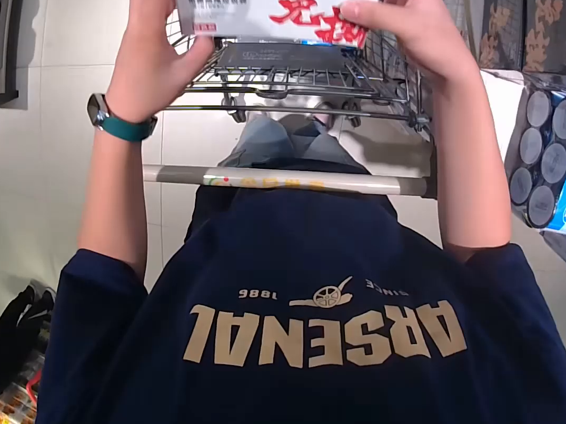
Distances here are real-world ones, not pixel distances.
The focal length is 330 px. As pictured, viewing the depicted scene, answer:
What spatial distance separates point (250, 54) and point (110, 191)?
1.505ft

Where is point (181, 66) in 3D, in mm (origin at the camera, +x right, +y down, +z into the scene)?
(-83, -119, 239)

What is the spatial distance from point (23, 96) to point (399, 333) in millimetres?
1942

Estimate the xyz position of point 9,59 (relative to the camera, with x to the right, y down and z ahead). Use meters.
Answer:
(-1.430, -0.766, 1.091)

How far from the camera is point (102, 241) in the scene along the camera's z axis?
29.9cm

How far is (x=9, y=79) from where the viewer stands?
113.9 cm

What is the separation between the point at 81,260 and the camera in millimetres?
299

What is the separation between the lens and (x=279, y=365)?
20.4cm

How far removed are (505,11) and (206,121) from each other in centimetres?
121.0

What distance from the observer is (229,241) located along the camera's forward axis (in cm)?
36.1

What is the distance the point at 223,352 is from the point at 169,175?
30.8cm

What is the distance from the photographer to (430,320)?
226mm

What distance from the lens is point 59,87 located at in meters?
1.280

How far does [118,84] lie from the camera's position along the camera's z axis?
0.232m

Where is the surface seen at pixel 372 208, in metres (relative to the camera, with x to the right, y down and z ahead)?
(0.119, -0.004, 0.420)

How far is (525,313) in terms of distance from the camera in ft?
0.711
